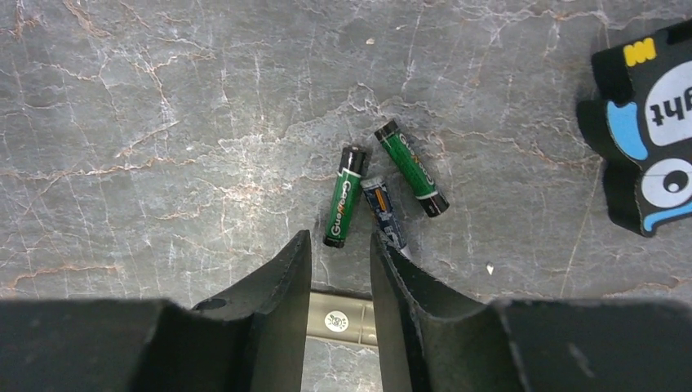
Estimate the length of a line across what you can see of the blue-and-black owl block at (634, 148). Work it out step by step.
True size ≈ 6.7 cm
Endpoints: (634, 41), (634, 231)
Size in pixels = 231 − 41 = 190 px
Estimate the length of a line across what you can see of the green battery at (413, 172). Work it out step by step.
True size ≈ 4.3 cm
Endpoints: (383, 126), (441, 213)
Size in pixels = √((441 − 383)² + (213 − 126)²) = 105 px
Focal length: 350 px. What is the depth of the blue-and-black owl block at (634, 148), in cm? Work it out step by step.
Depth = focal length × true size ÷ size in pixels = 350 × 6.7 ÷ 190 = 12.3 cm
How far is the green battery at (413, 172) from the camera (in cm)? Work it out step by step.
Depth = focal length × true size ÷ size in pixels = 350 × 4.3 ÷ 105 = 14.3 cm
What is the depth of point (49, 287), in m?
0.182
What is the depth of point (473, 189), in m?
0.148
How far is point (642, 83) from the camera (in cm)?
11.6
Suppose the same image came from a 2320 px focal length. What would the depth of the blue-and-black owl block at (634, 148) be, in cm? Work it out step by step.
Depth = focal length × true size ÷ size in pixels = 2320 × 6.7 ÷ 190 = 81.8 cm
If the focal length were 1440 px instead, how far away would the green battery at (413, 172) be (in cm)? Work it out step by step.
Depth = focal length × true size ÷ size in pixels = 1440 × 4.3 ÷ 105 = 59.0 cm
